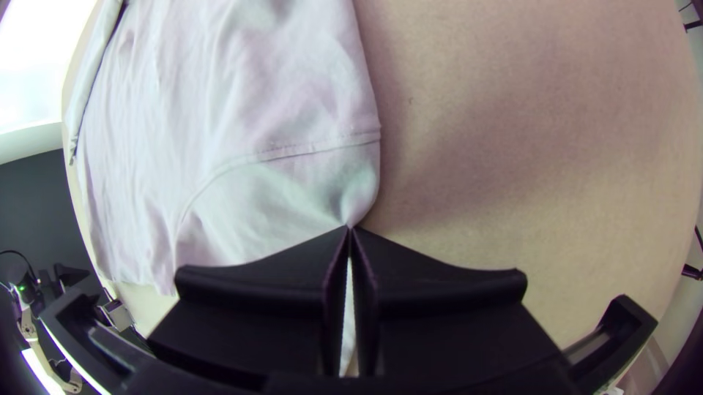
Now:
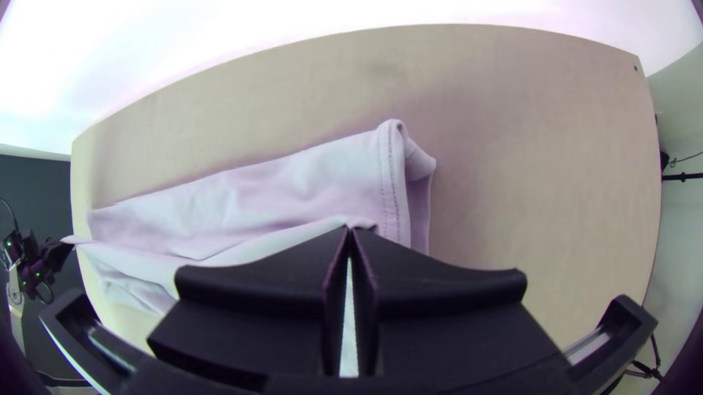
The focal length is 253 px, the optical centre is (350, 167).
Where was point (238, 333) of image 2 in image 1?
on the gripper
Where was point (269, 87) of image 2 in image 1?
out of view
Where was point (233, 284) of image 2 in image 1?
on the gripper
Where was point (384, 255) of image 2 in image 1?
on the gripper
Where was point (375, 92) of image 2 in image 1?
out of view
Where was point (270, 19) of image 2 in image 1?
out of view
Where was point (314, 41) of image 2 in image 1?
out of view
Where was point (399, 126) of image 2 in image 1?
out of view
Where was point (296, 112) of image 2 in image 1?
out of view
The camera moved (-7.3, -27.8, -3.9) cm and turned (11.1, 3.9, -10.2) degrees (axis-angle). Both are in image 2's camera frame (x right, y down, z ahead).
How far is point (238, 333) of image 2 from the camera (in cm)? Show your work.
Same point in image 1: it moves with the camera, so can't triangulate
Depth by eye ≈ 3.2 cm
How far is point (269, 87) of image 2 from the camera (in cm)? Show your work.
Same point in image 1: out of view, so can't triangulate
Depth by eye ≈ 19.8 cm
